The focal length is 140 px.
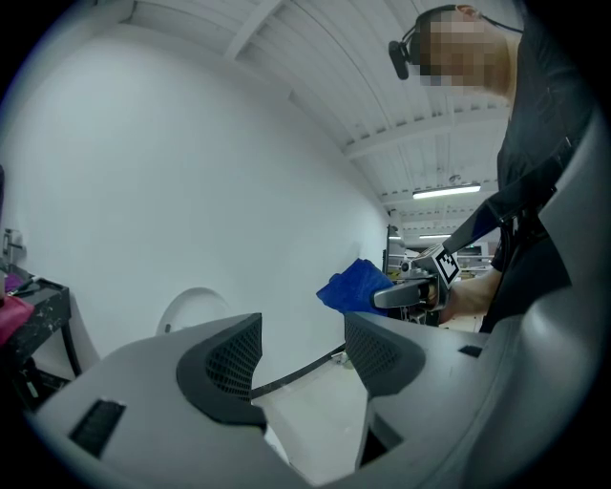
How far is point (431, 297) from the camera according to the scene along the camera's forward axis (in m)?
0.184

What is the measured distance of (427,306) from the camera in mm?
197

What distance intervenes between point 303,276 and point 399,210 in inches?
148.43

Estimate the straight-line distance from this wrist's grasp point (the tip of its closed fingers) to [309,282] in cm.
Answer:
112.9

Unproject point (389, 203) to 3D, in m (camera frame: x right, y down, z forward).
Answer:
(1.922, -0.915, 2.974)

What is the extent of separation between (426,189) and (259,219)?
10.726 ft

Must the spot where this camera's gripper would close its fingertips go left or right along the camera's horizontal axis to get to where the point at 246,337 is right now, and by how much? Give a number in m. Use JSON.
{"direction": "left", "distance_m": 0.043}

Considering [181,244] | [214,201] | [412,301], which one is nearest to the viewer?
[412,301]

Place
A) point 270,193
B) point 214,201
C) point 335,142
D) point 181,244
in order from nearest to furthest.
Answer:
point 181,244, point 214,201, point 270,193, point 335,142

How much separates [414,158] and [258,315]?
282.2cm

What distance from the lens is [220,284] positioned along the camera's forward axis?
0.673 meters

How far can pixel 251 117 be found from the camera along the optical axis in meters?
0.831

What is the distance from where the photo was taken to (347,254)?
1713 mm

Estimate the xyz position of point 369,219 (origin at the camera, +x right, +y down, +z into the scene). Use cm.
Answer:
(111.0, -42.8, 236.9)

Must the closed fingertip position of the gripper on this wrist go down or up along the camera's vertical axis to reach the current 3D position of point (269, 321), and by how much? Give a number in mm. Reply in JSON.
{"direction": "down", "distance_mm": 475}

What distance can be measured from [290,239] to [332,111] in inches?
62.34

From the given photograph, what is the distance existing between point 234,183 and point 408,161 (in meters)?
2.585

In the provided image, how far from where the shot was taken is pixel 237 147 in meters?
0.765

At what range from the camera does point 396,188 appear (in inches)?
103.12

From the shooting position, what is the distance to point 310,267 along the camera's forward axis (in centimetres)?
122.0

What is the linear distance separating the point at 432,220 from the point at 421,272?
4701 mm

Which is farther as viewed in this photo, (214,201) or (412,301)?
(214,201)

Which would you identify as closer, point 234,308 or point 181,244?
point 181,244

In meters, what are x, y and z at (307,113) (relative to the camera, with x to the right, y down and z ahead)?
(0.021, -1.540, 1.354)

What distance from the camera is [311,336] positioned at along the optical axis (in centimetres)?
120.4

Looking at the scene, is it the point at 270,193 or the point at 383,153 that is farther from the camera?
the point at 383,153

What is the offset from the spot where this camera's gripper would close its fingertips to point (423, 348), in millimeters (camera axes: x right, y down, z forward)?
(39, -12, -70)
